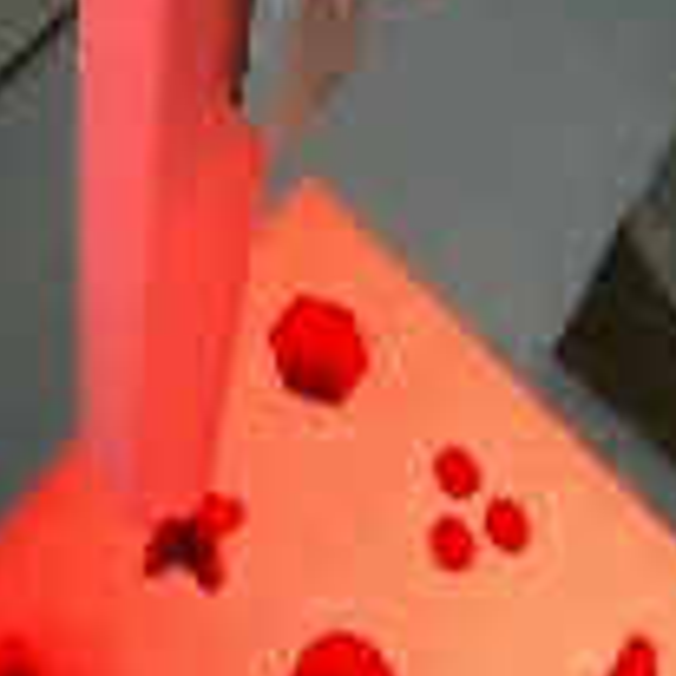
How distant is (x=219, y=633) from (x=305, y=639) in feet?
0.088

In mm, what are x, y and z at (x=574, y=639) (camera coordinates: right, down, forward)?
(72, 70, 355)

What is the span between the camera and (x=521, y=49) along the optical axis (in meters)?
0.527

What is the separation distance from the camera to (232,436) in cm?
35.8

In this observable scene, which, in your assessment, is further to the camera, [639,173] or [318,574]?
[639,173]

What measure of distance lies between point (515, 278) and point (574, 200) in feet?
0.156

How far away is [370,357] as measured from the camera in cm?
38.1

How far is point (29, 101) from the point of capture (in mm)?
460

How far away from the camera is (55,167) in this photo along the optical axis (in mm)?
448

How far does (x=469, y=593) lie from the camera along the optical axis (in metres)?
0.354

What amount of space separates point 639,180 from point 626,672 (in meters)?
0.196

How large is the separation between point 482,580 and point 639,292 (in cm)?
11.2

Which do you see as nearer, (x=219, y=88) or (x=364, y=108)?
(x=219, y=88)

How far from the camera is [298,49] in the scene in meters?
0.132

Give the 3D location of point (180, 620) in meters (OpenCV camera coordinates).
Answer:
(-0.050, 0.067, 0.330)

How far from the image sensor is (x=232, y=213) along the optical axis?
0.169m

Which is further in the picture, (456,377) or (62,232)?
(62,232)
